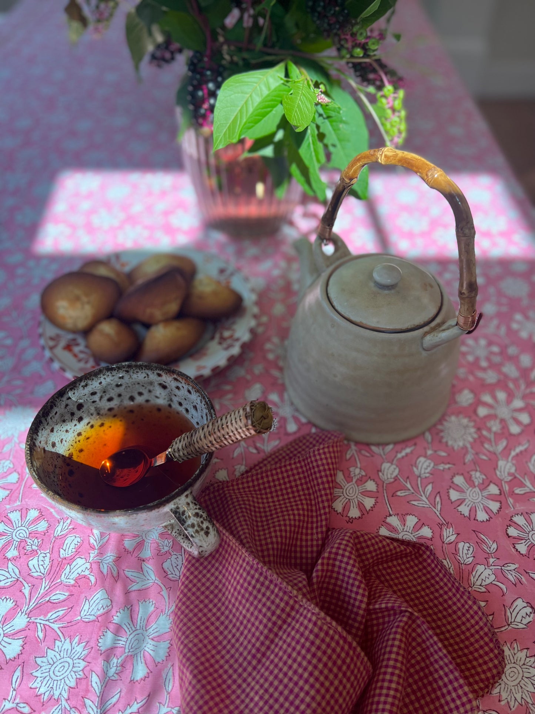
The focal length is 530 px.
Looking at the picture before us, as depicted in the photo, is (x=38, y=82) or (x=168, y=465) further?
(x=38, y=82)

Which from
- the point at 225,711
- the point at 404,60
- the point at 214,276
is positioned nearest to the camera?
the point at 225,711

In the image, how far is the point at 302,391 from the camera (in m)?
0.58

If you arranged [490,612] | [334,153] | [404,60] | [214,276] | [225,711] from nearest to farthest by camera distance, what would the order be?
1. [225,711]
2. [490,612]
3. [334,153]
4. [214,276]
5. [404,60]

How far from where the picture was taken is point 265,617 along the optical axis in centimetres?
40

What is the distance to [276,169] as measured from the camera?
2.19ft

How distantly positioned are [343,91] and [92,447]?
0.45 metres

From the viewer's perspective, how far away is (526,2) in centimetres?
198

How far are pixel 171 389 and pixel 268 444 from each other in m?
0.13

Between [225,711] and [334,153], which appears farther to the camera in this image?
[334,153]

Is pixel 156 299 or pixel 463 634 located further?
pixel 156 299

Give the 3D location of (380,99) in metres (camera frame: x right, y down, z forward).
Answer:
(0.12, -0.26, 0.55)

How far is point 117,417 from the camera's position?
515 mm

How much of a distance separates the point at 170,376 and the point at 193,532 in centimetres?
15

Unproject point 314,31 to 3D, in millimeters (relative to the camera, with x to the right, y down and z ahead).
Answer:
(51, -347, 570)

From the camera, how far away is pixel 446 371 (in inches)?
21.0

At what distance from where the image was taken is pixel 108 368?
0.50 m

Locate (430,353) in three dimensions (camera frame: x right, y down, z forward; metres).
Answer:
(0.15, 0.00, 0.49)

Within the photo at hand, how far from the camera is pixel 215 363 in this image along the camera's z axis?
60 centimetres

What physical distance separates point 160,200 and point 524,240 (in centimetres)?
59

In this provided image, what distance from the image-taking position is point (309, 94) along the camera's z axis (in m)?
0.46

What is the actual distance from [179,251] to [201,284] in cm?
11

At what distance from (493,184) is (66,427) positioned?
812 mm
